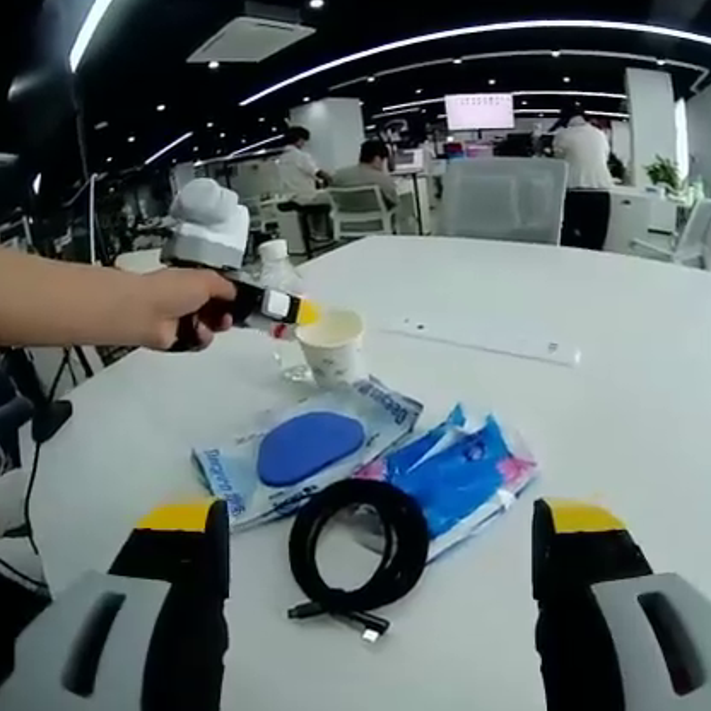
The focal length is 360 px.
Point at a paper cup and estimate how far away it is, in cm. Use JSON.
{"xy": [332, 344], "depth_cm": 39.1}
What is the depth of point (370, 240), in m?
1.18
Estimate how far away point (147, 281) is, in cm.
23.2
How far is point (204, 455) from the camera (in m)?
0.34
